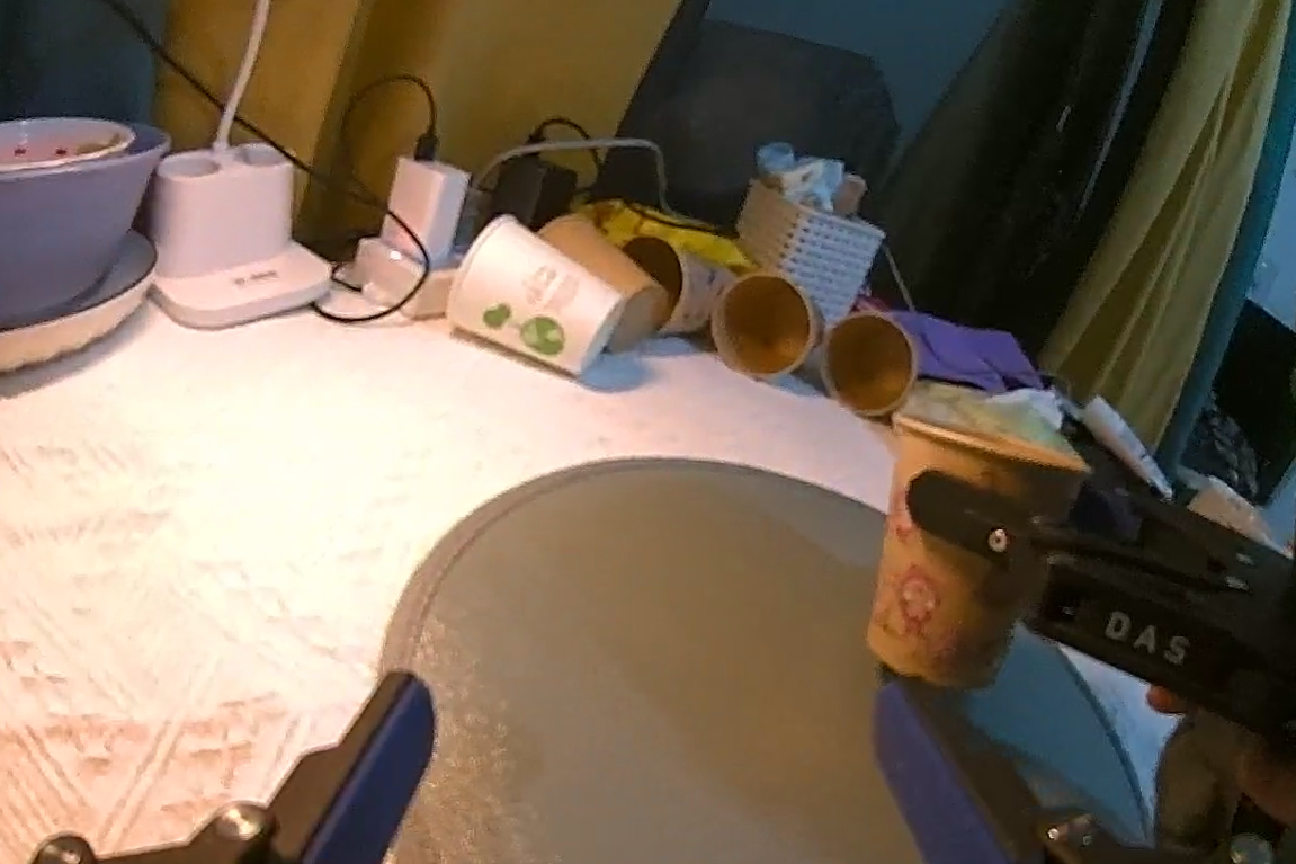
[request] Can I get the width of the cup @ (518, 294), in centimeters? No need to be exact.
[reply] Measured across, the cup @ (518, 294) comes to 6 centimeters.
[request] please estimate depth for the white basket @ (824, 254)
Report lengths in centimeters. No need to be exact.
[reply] The range from the camera to the white basket @ (824, 254) is 55 centimeters.
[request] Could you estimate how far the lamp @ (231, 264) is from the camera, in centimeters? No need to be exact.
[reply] The z-distance from the camera to the lamp @ (231, 264) is 33 centimeters.
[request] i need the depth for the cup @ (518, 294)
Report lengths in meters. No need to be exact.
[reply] From the viewpoint of this photo, the cup @ (518, 294) is 0.36 meters away.
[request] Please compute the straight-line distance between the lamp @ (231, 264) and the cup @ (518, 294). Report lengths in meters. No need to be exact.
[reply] The straight-line distance between the lamp @ (231, 264) and the cup @ (518, 294) is 0.17 meters.
